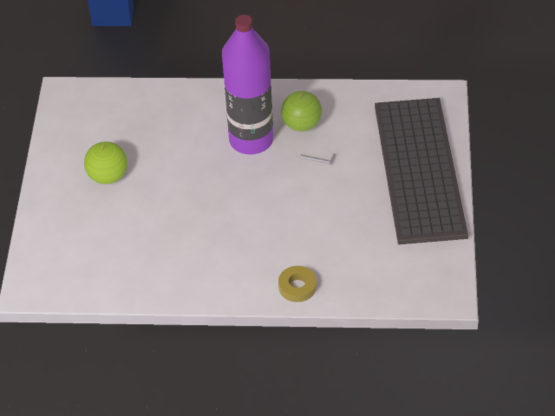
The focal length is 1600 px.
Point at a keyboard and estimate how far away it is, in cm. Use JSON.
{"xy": [420, 172], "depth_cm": 303.8}
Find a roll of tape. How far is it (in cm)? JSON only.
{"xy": [294, 276], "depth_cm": 288.8}
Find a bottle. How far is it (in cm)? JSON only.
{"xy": [248, 89], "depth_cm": 296.9}
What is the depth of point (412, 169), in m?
3.042
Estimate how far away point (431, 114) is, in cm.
313.4
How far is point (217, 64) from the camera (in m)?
4.359
